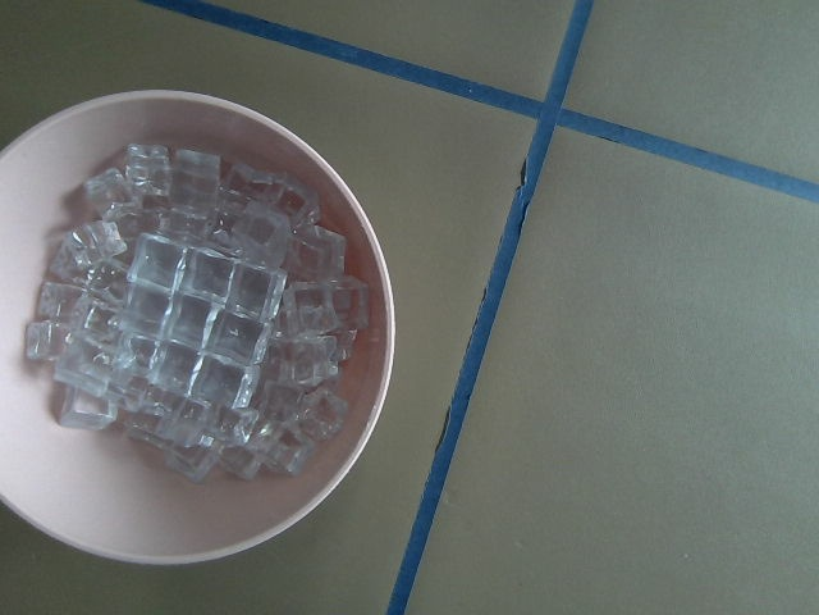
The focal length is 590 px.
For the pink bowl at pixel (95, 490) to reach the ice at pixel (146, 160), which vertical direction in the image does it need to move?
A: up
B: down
A: up
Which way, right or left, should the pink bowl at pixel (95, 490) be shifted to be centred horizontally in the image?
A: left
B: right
B: right
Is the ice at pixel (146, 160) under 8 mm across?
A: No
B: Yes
A: No
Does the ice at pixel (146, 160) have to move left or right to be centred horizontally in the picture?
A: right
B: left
A: right
